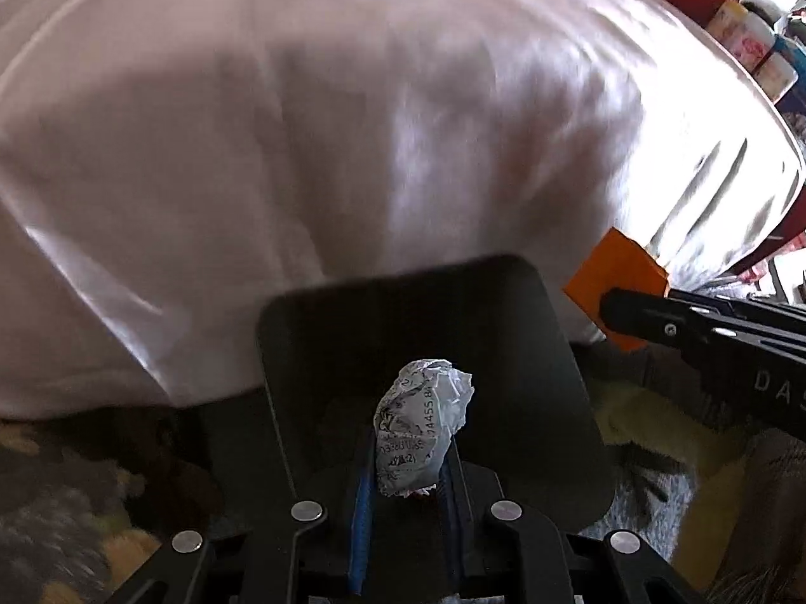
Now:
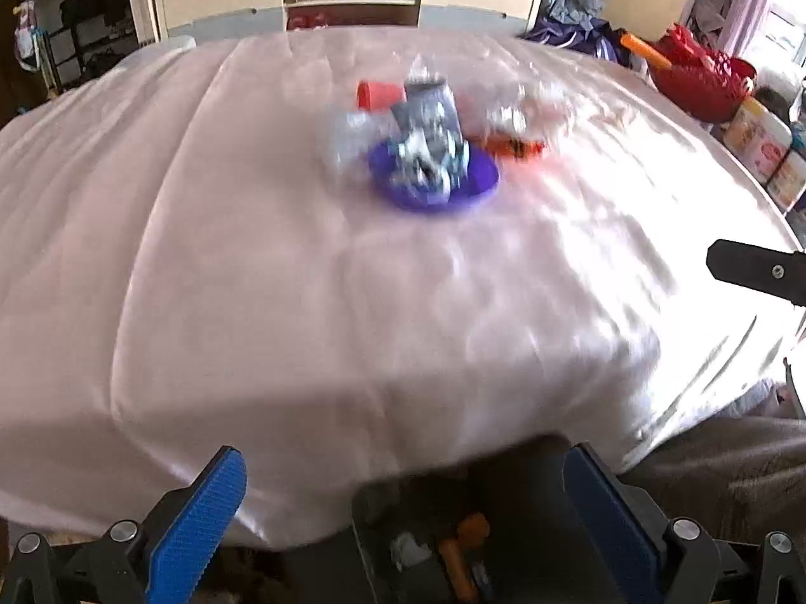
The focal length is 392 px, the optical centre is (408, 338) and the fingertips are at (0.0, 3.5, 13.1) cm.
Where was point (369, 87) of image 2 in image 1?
out of view
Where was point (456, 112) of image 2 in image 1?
out of view
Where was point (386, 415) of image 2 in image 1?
[284, 113]
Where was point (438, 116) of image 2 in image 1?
out of view
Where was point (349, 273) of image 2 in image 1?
out of view
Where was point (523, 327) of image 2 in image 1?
[465, 18]
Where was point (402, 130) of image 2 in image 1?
out of view
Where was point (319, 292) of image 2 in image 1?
out of view
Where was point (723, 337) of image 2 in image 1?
[713, 147]
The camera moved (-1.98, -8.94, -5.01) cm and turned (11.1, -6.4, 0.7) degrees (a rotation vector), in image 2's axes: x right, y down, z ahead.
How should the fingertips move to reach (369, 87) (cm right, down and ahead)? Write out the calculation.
Match in image 1: out of view, so can't triangulate
Depth by eye ≈ 22.4 cm
Right of the camera ≈ -2.6 cm
Down from the camera ≈ -16.9 cm
Offset = (right, down, depth) − fingertips = (-2.6, -16.9, 22.4) − (0.0, 3.5, 13.1) = (-2.6, -20.4, 9.3) cm
Would closing now pinch that exact spot? no
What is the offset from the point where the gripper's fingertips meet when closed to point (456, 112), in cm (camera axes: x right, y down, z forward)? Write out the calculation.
Match in image 1: out of view, so can't triangulate
Depth by eye ≈ 20.2 cm
Right of the camera ≈ 2.9 cm
Down from the camera ≈ -13.3 cm
Offset = (right, down, depth) − fingertips = (2.9, -13.3, 20.2) − (0.0, 3.5, 13.1) = (2.9, -16.8, 7.1) cm
Would closing now pinch that exact spot? no
